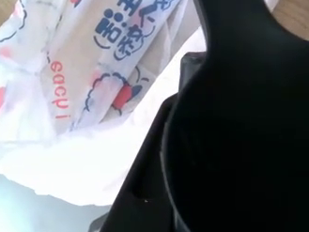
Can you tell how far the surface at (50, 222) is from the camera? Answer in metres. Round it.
1.22 m
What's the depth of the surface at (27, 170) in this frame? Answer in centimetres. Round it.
25 cm
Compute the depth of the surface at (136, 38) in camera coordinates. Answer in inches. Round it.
12 in
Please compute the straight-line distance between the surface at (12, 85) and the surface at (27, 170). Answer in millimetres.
95 mm
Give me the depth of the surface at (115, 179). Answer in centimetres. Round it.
26 cm
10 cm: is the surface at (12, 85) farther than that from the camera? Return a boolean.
True
